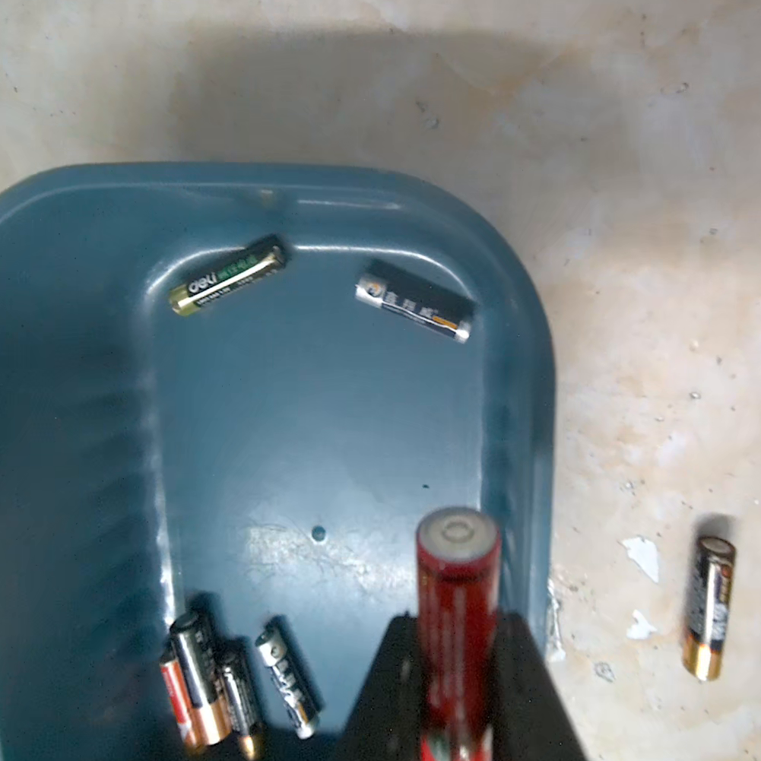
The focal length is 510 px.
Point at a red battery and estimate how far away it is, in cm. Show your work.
Position in the image: (457, 538)
Endpoints: (421, 651), (491, 651)
Size in pixels = 491 − 421 = 70 px
True size ≈ 1.1 cm
Depth = focal length × true size / size in pixels = 510 × 1.1 / 70 = 8.0 cm
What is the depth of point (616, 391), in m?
0.191
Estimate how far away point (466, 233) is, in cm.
12.1
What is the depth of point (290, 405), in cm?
19.5
